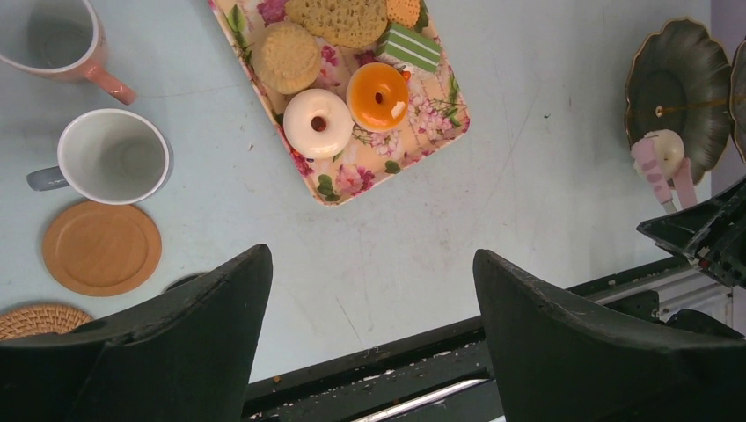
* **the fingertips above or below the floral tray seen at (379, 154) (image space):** Below.
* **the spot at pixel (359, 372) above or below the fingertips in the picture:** Below.
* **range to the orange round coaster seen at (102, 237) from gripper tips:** 30.8 cm.
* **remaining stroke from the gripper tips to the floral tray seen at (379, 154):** 24.2 cm.
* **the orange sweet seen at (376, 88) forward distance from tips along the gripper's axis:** 26.3 cm.
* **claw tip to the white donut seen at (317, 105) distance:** 25.7 cm.
